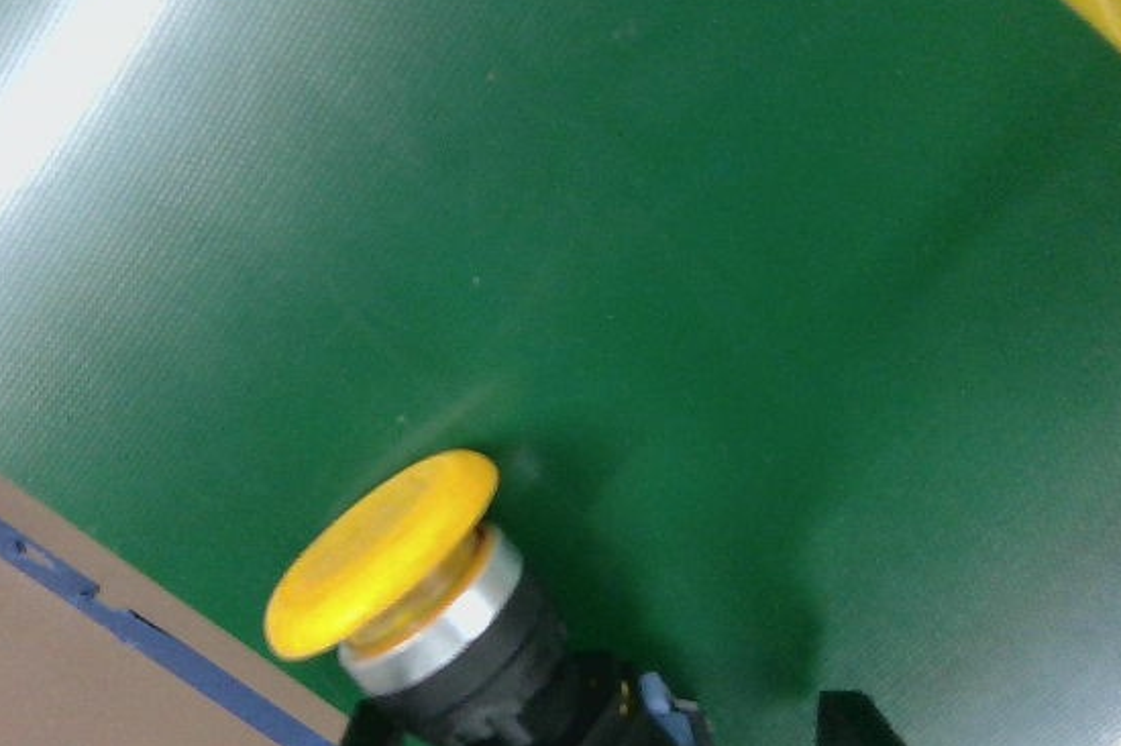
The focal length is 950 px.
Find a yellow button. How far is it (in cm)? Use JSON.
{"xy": [404, 528], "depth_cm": 12.7}
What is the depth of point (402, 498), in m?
0.135
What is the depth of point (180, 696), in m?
0.254
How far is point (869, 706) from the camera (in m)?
0.145
